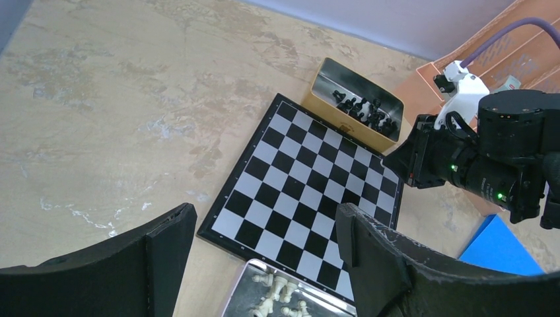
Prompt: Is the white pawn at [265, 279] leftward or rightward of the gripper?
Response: Left

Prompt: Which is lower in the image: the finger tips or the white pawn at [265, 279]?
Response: The white pawn at [265, 279]

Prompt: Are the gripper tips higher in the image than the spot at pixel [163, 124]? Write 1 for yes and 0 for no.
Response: 0

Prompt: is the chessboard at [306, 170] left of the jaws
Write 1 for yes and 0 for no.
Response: 0

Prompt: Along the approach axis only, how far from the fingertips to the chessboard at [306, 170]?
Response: 21.7 centimetres

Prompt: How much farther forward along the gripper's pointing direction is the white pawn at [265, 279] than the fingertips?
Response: 5.5 centimetres

